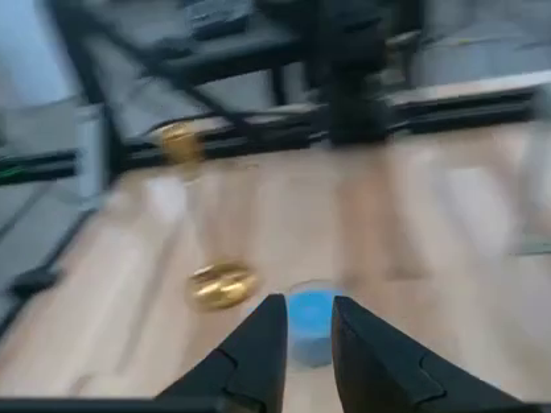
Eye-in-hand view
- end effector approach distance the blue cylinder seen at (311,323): 17.2 centimeters
